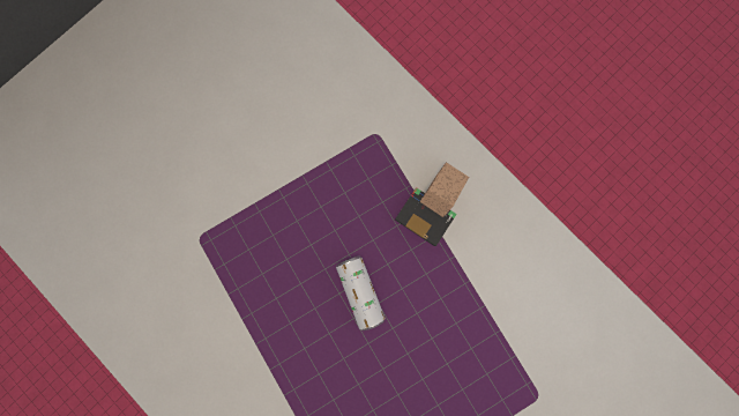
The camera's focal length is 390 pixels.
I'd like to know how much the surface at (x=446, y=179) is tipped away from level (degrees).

28 deg

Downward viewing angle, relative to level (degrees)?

84 deg

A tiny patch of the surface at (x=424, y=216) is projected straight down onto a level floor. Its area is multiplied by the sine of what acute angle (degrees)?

90 deg

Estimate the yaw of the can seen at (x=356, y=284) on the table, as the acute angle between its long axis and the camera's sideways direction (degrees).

69 deg

